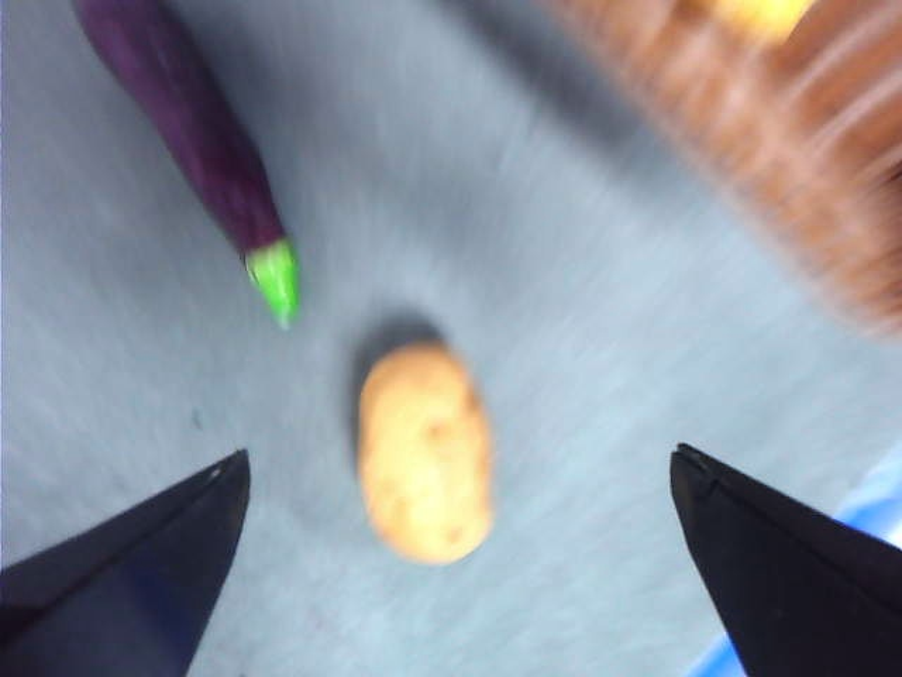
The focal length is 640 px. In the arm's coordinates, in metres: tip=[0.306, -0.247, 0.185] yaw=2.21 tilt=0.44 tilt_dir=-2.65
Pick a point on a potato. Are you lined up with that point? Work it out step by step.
Potato: pixel (424, 459)
Spot straight below the gripper: (442, 430)
Gap right in the image ≈ -0.007 m
Gap up in the image ≈ -0.011 m
Image right, in the arm's axes = (cos(yaw), sin(yaw)) = (cos(2.21), sin(2.21)) = (-0.597, 0.803)
Image up, in the arm's axes = (-sin(yaw), cos(yaw)) = (-0.803, -0.597)
Move = gap right · image right + gap up · image up = -0.007 · (-0.597, 0.803) + (-0.011) · (-0.803, -0.597) = (0.013, 0.001) m
New position = tip + move = (0.306, -0.247) + (0.013, 0.001) = (0.319, -0.246) m
Distance to move = √(0.013² + 0.001²) = 0.013 m
Lined up (within 0.02 m)? 0.013 < 0.02, so yes
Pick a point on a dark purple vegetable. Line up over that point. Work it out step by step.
Dark purple vegetable: pixel (138, 38)
Spot straight below the gripper: (442, 430)
Gap right in the image ≈ -0.124 m
Gap up in the image ≈ 0.160 m
Image right, in the arm's axes = (cos(yaw), sin(yaw)) = (cos(2.21), sin(2.21)) = (-0.597, 0.803)
Image up, in the arm's axes = (-sin(yaw), cos(yaw)) = (-0.803, -0.597)
Move = gap right · image right + gap up · image up = -0.124 · (-0.597, 0.803) + 0.160 · (-0.803, -0.597) = (-0.054, -0.195) m
New position = tip + move = (0.306, -0.247) + (-0.054, -0.195) = (0.252, -0.442) m
Distance to move = √((-0.054)² + (-0.195)²) = 0.202 m
Lined up already (within 0.02 m)? 0.202 ≥ 0.02, so no
